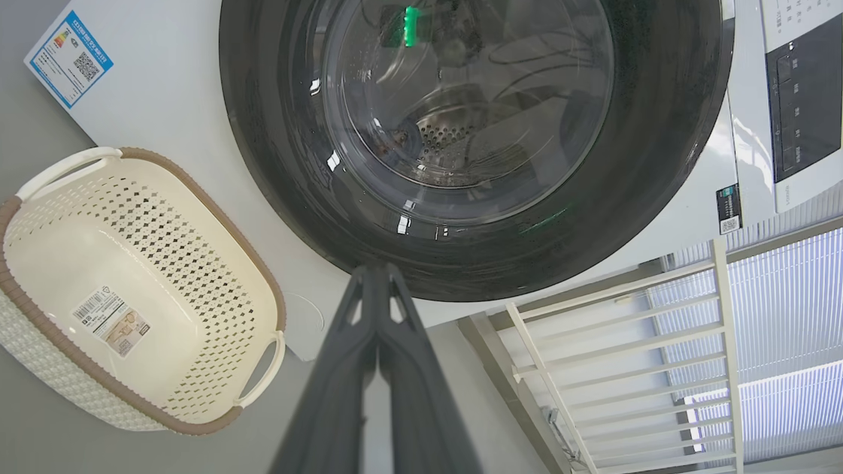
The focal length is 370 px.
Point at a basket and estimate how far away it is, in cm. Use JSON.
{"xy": [125, 293], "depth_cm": 45.0}
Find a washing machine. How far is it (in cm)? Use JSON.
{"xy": [495, 116], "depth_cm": 40.9}
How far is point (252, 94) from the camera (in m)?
0.37
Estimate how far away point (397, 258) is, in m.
0.44
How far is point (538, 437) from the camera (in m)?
1.56
